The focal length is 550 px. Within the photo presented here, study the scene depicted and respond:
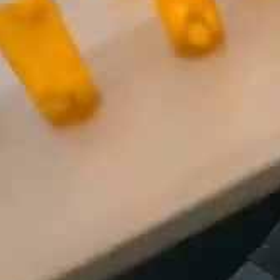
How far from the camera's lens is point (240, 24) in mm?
228

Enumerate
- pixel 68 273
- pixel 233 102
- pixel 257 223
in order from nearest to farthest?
pixel 68 273, pixel 233 102, pixel 257 223

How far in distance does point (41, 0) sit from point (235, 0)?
93mm

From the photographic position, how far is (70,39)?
0.202 metres

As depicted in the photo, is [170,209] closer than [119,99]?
Yes

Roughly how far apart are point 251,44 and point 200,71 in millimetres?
24

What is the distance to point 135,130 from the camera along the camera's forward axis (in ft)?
0.663

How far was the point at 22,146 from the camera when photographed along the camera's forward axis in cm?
21.6

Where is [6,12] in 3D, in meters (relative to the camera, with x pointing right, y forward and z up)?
(-0.040, 0.183, 0.040)

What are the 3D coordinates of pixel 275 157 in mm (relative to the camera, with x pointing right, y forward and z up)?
(43, 171, -5)

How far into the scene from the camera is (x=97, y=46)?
25.0 centimetres

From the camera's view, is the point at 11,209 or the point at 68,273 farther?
the point at 11,209

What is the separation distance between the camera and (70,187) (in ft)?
0.632

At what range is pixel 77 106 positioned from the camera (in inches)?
8.32

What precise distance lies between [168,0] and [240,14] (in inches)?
1.85

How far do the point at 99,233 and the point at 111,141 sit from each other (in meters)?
0.039

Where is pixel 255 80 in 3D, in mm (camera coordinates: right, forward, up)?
(42, 199, 22)

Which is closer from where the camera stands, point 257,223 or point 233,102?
point 233,102

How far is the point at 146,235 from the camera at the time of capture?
0.170 metres

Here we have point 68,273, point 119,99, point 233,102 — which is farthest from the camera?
point 119,99

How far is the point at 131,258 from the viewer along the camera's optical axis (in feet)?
0.569

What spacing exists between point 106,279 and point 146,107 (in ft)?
0.214

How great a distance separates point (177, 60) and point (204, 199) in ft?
0.244
